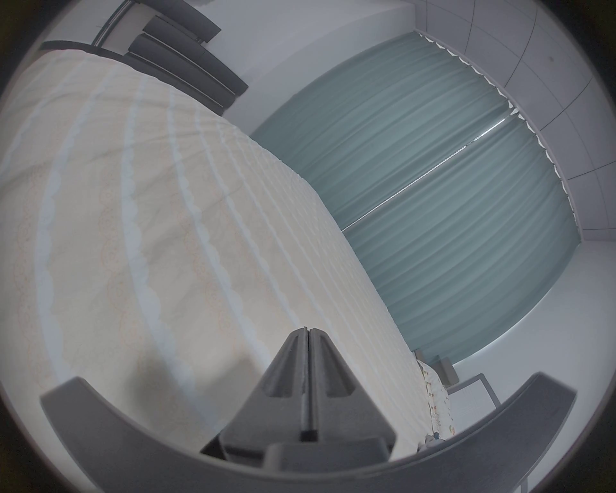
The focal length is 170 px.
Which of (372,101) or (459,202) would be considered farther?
(372,101)

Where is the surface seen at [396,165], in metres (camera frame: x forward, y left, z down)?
(1.235, -0.759, -0.694)

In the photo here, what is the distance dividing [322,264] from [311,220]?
0.218 meters

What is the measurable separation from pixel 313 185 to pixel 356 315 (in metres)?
1.315

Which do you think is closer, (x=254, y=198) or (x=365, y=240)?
(x=254, y=198)

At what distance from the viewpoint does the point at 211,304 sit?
0.447 feet

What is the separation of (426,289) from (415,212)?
64.1cm

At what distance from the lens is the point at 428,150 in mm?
1113

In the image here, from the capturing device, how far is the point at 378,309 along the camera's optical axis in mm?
746

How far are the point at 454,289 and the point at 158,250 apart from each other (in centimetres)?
171.8

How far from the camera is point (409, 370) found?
0.633 m

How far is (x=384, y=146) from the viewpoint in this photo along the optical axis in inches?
49.49

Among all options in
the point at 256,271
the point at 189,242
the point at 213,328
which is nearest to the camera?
the point at 213,328

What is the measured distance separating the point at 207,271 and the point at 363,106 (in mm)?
1885

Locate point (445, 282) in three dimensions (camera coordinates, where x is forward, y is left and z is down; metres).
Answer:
(1.127, -1.149, 0.295)

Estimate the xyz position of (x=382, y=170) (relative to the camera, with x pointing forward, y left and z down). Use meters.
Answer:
(1.283, -0.642, -0.653)

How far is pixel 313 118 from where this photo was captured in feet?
4.810

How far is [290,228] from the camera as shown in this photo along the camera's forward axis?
0.398m

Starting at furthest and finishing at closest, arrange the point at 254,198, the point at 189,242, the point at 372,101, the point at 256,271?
the point at 372,101 → the point at 254,198 → the point at 256,271 → the point at 189,242

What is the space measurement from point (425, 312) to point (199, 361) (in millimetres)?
1631

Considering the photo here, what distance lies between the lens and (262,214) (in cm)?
31.8

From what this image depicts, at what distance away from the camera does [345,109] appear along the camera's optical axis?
4.371 feet
